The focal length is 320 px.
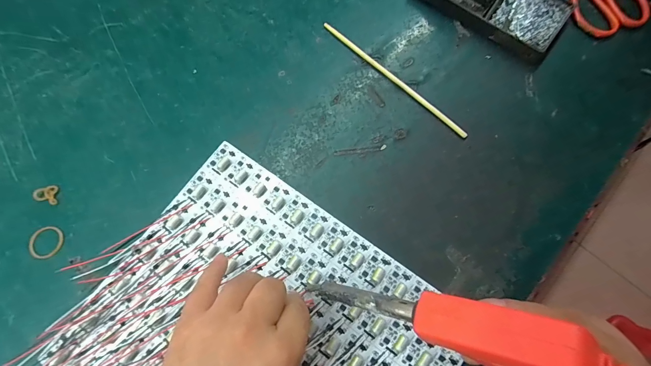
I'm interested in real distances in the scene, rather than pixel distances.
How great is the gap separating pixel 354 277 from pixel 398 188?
0.094m

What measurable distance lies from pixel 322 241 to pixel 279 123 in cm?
12.8

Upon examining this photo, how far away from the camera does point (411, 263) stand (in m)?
0.288

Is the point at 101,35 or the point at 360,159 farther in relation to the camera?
the point at 101,35

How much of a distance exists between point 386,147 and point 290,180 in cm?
10.1

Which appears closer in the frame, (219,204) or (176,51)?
(219,204)

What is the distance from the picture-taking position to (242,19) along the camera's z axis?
36.2 cm

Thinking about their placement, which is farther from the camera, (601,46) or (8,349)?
(601,46)

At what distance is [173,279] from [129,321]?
0.048 meters

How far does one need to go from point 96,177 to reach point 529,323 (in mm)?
368

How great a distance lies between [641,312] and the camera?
1061mm

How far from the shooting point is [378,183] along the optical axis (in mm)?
309

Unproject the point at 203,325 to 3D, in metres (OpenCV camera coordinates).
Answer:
(-0.076, 0.088, 0.197)

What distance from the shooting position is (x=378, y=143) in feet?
1.048

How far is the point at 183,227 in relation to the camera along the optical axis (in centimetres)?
29.8

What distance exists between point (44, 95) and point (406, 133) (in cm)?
38.3

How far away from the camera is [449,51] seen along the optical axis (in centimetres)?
34.7

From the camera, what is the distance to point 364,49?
1.148 feet

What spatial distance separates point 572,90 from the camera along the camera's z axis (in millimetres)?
334

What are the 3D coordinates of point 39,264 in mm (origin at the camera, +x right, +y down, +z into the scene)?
(-261, 74, 291)

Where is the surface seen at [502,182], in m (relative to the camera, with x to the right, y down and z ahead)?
(0.171, 0.000, 0.307)
